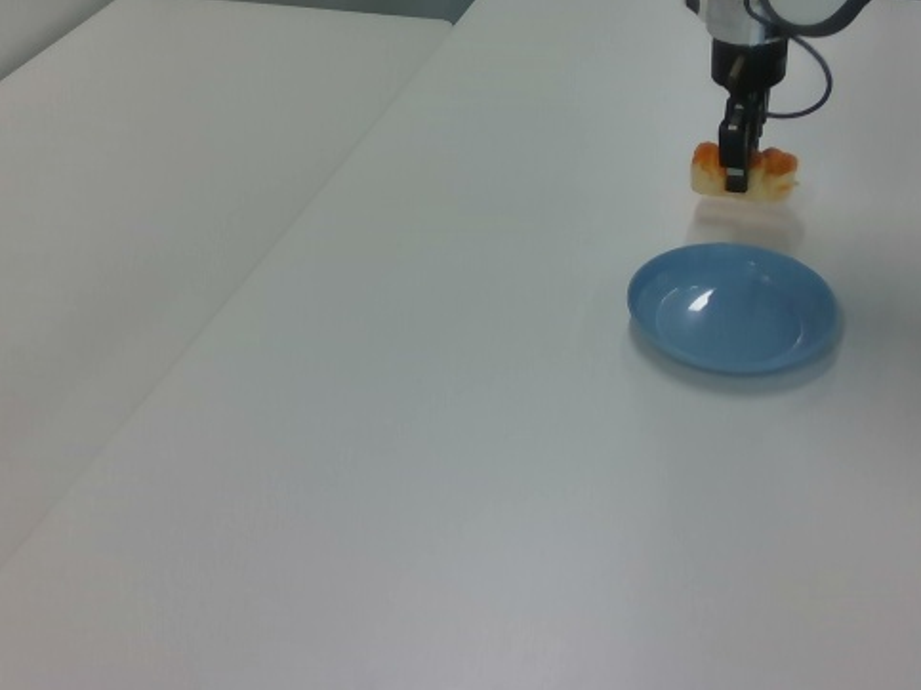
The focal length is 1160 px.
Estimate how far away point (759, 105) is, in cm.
120.4
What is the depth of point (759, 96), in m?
1.224
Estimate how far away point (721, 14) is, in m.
1.140
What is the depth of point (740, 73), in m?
1.169
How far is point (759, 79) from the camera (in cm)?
116.9
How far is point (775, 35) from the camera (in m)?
1.133
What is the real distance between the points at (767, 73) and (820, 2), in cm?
18.3
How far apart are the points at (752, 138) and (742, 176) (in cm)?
4.8
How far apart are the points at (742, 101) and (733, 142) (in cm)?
4.2
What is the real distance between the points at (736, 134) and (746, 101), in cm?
3.7
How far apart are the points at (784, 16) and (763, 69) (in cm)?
15.4
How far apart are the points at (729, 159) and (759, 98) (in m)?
0.074
